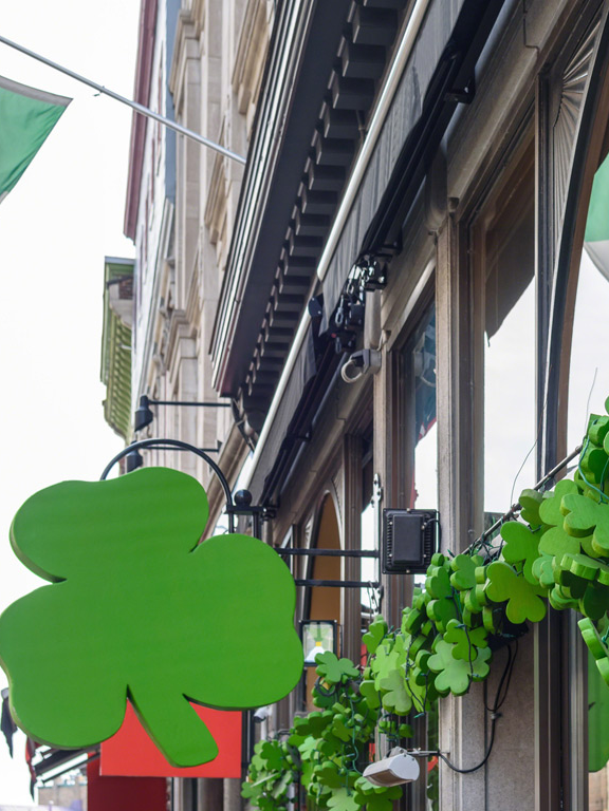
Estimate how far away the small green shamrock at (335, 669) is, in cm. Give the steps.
Edges: (315, 659), (360, 677)
Actual span ~ 30.0 cm
Span in the image = sqrt((360 - 315)**2 + (677 - 659)**2) = 48 px
Focal length ~ 1580 px
Distance = focal length * actual span / span in the image = 1580 * 30.0 / 48 = 987.5 cm
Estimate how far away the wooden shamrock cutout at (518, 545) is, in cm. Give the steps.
Edges: (517, 521), (517, 564)
Actual span ~ 15.2 cm
Span in the image = 564 - 521 = 43 px
Distance = focal length * actual span / span in the image = 1580 * 15.2 / 43 = 558.5 cm
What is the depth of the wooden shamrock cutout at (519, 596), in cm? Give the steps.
Edges: (487, 566), (540, 620)
Actual span ~ 27.8 cm
Span in the image = sqrt((540 - 487)**2 + (620 - 566)**2) = 76 px
Distance = focal length * actual span / span in the image = 1580 * 27.8 / 76 = 577.9 cm
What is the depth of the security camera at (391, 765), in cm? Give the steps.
Edges: (363, 771), (420, 771)
Actual span ~ 27.3 cm
Span in the image = 420 - 363 = 57 px
Distance = focal length * actual span / span in the image = 1580 * 27.3 / 57 = 756.7 cm
